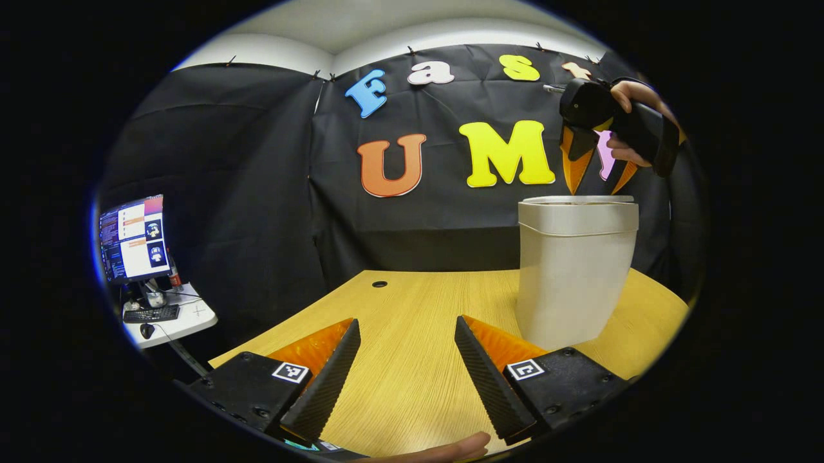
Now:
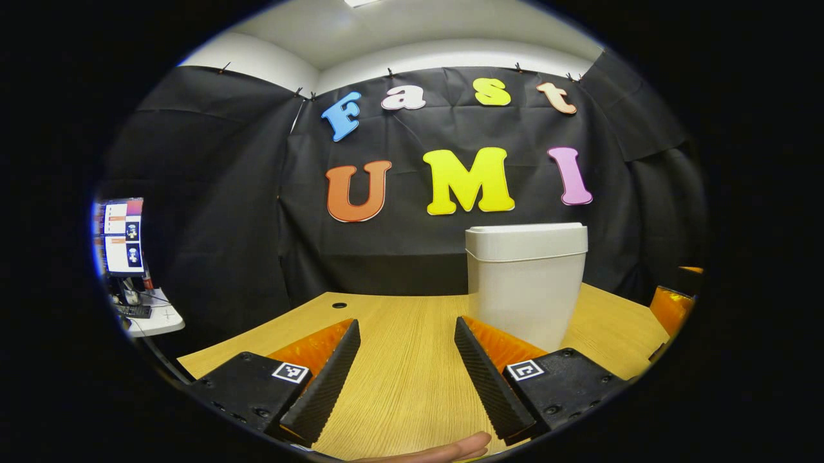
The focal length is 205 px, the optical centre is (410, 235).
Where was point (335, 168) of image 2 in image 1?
[367, 144]
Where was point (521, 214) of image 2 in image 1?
[562, 187]
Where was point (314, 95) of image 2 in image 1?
[333, 76]
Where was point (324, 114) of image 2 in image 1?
[348, 93]
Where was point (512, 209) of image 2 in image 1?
[553, 183]
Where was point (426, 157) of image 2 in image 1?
[462, 129]
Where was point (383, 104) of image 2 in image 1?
[410, 79]
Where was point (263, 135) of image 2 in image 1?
[286, 117]
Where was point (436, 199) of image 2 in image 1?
[475, 171]
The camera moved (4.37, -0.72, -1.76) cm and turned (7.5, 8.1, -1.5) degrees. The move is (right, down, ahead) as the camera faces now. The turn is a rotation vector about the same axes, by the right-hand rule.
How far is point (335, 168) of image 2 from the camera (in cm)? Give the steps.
In image 1: (367, 144)
Lens distortion: too large to triangulate
Depth by eye ≈ 81.5 cm
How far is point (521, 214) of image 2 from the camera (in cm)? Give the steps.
In image 1: (562, 187)
Lens distortion: too large to triangulate
Depth by eye ≈ 67.0 cm
